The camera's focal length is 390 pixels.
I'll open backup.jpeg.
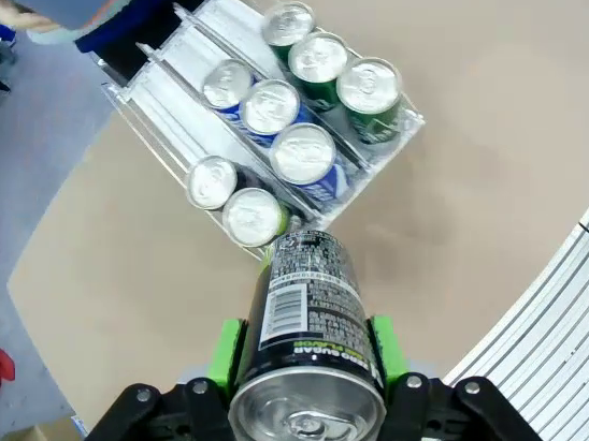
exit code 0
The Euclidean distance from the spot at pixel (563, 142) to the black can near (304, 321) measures 0.425 meters.
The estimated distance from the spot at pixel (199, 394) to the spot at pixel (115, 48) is 0.681 meters.
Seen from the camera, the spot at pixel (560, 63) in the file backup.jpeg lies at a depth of 0.380 meters.
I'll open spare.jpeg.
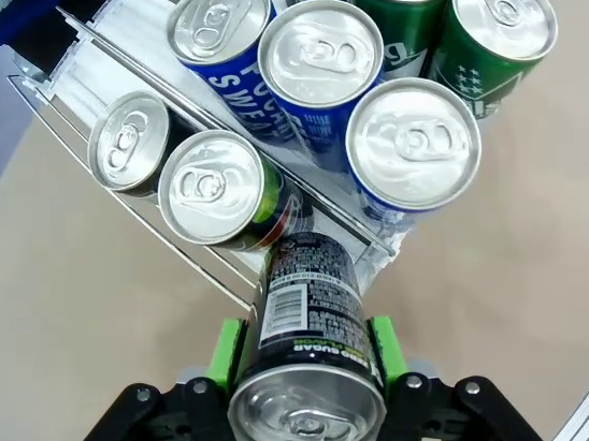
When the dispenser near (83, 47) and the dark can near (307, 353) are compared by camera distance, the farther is the dispenser.
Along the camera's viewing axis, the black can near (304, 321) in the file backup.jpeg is 0.118 meters out.
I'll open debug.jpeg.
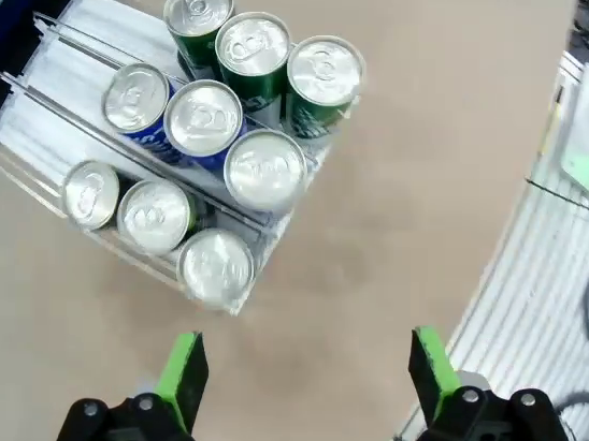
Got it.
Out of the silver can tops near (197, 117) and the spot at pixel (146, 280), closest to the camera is the silver can tops near (197, 117).
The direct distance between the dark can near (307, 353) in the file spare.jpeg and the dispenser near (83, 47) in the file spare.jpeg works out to 0.388 meters.
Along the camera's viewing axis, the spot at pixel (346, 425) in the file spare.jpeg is 0.106 meters out.
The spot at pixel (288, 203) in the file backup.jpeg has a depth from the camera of 0.448 meters.
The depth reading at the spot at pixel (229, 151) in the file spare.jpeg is 0.156 meters.
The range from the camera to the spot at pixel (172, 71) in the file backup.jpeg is 0.524 meters.
